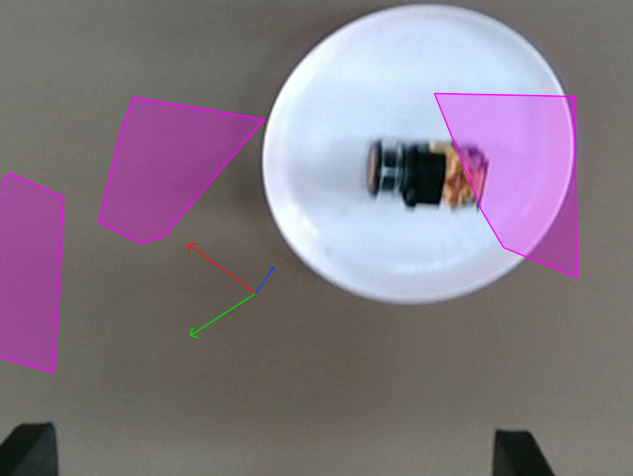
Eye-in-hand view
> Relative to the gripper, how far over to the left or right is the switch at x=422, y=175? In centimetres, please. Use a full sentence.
The arm's lateral step to align the jaws with the switch at x=422, y=175 is 6.7cm right.
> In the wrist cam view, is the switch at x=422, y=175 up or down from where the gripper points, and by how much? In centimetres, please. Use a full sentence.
In the wrist view, the vertical jog that puts the tool tip in line with the switch at x=422, y=175 is 3.0cm up.
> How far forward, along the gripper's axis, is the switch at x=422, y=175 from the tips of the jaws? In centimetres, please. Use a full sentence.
The gripper's remaining advance to be level with the switch at x=422, y=175 is 27.3cm.
